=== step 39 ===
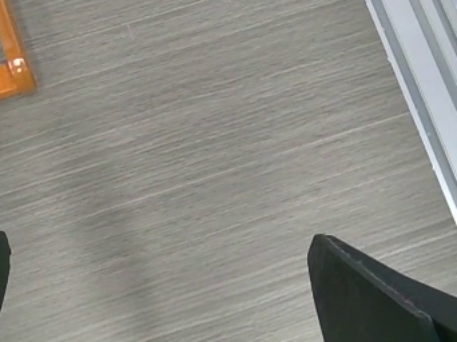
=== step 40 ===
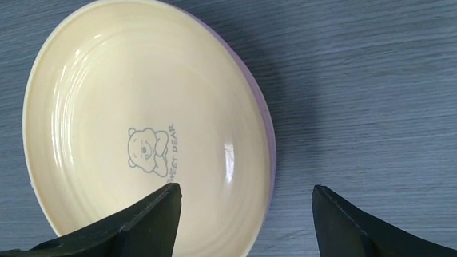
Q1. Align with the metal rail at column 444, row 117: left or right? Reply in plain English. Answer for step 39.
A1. It's right for the metal rail at column 444, row 117.

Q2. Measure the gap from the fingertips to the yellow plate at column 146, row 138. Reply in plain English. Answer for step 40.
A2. About 11.4 cm from the yellow plate at column 146, row 138.

